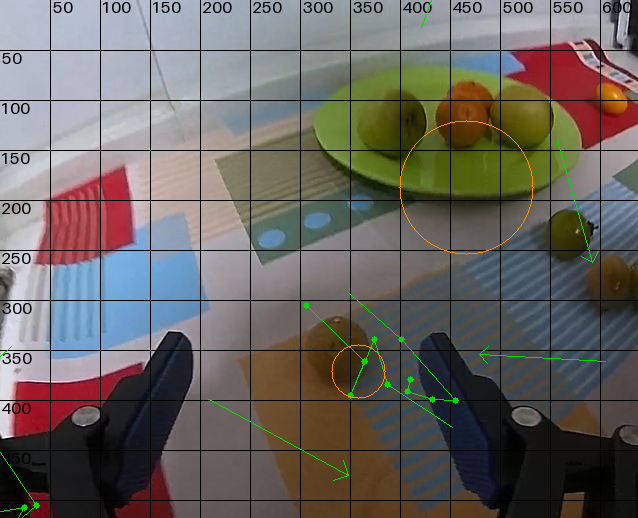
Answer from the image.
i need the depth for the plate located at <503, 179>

~23.9 cm.

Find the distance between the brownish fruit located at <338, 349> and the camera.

~15.9 cm.

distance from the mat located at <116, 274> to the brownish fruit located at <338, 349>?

~16.5 cm.

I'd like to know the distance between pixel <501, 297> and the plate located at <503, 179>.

~9.2 cm.

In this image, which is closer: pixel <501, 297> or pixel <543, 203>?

Pixel <501, 297>.

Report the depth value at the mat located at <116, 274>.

~23.9 cm.

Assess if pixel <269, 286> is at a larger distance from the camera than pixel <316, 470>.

Yep.

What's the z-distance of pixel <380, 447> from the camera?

~14.8 cm.

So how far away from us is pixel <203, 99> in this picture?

~32.6 cm.

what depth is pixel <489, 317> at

~18.3 cm.

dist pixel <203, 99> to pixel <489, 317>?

~29.3 cm.

